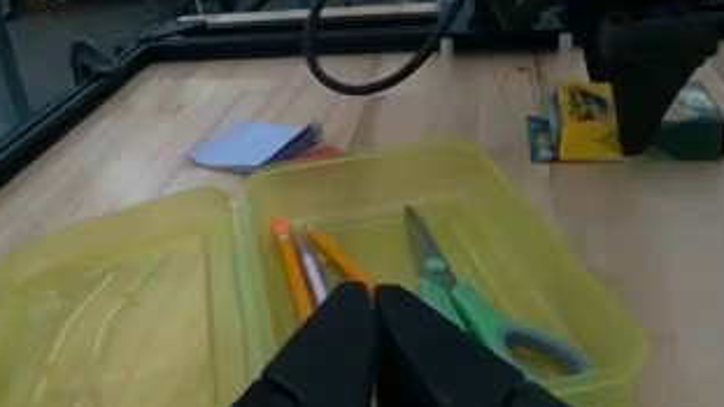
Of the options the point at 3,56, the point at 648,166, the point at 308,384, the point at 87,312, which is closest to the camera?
the point at 308,384

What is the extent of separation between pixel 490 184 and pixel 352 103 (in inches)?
8.84

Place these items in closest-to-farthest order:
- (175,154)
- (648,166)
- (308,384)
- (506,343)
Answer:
(308,384)
(506,343)
(648,166)
(175,154)

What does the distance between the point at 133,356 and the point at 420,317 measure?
0.29 metres

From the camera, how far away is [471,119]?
0.58m

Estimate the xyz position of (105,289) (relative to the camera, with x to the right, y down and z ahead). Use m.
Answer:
(-0.141, 0.047, 0.405)

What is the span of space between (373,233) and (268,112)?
0.23 meters

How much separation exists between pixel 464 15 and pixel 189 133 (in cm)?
29.8

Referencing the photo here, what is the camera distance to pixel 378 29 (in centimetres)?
77.4

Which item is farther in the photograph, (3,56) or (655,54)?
(3,56)

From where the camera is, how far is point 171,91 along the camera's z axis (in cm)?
70.7

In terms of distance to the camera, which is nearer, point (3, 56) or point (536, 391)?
point (536, 391)

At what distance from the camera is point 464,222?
1.426 ft

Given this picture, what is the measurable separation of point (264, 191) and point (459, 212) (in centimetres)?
11.8

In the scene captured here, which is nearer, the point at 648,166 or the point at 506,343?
the point at 506,343

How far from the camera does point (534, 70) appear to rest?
661 mm

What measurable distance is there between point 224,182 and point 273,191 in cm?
7.2

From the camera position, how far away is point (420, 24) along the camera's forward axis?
0.78 meters

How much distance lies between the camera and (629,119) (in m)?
0.47

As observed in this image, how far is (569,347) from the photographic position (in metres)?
0.33

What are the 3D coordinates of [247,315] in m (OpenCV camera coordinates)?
(-0.051, 0.049, 0.330)

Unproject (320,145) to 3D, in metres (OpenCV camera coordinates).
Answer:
(-0.032, -0.044, 0.564)

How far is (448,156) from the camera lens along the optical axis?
461mm
